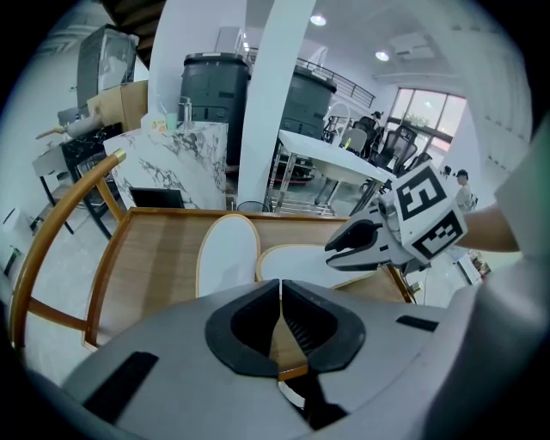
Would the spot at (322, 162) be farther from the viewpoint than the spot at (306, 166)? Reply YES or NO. NO
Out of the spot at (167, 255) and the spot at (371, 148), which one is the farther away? the spot at (371, 148)
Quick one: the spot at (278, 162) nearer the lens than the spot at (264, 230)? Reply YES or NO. NO
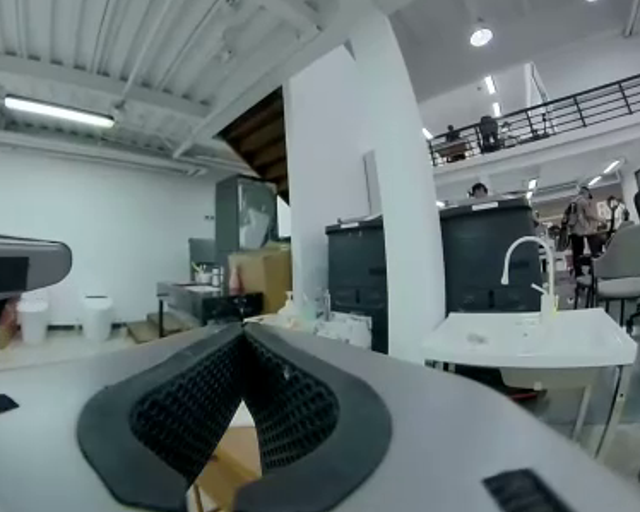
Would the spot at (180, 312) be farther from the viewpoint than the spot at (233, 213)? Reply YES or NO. NO
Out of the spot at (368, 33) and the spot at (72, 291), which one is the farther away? the spot at (72, 291)
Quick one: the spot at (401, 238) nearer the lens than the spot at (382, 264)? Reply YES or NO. YES
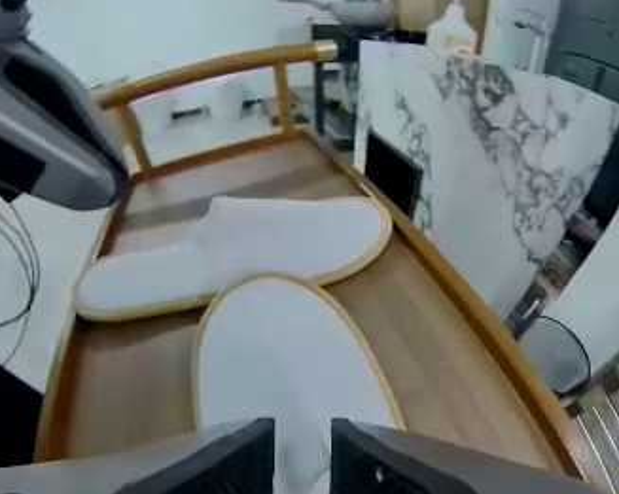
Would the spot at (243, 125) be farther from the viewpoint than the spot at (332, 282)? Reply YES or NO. YES
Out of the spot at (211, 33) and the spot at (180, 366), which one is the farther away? the spot at (211, 33)
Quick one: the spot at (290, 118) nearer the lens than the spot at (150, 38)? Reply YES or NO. YES
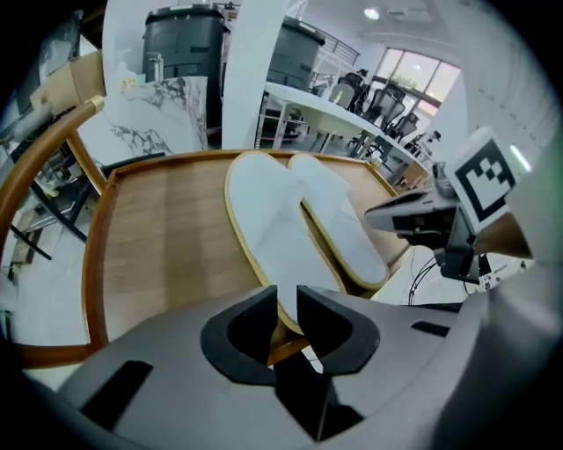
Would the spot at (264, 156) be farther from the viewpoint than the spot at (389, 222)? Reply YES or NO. YES
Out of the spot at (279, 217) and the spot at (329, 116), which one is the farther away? the spot at (329, 116)
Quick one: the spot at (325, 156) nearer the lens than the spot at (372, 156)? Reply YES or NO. YES
